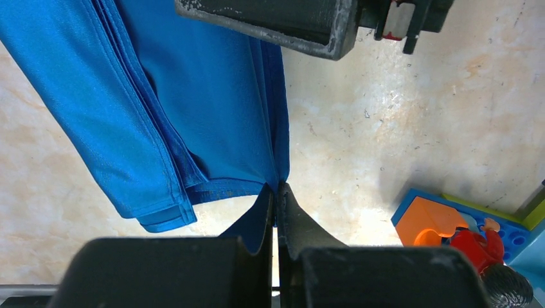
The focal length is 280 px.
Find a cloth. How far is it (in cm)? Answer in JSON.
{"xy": [159, 86], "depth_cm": 18.4}
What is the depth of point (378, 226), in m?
0.236
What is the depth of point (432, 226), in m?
0.180
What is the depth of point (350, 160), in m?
0.209
